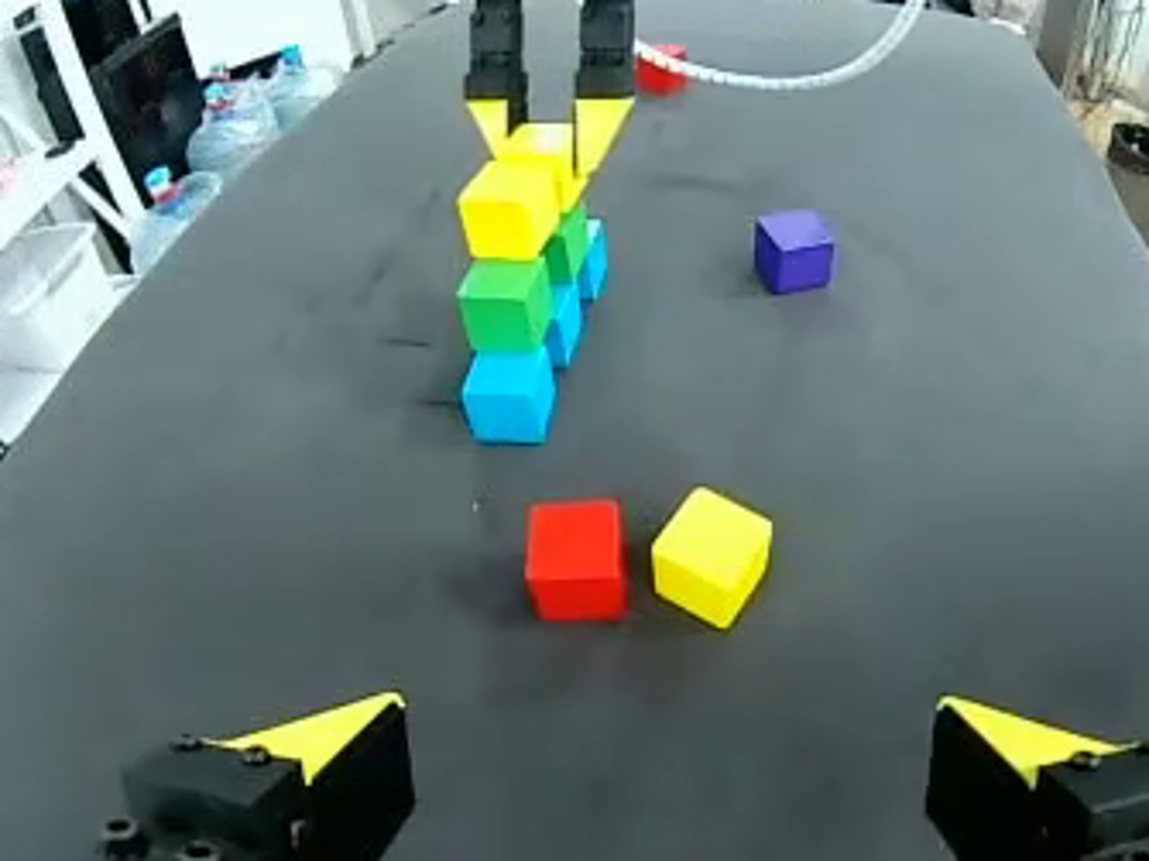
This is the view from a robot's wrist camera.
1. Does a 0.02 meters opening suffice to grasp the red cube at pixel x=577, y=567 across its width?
no
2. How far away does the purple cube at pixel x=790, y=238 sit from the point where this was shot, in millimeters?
roughly 344 millimeters
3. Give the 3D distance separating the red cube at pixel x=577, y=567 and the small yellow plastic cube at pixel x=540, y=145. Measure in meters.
roughly 0.183 meters
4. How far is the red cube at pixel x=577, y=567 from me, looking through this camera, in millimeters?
roughly 235 millimeters
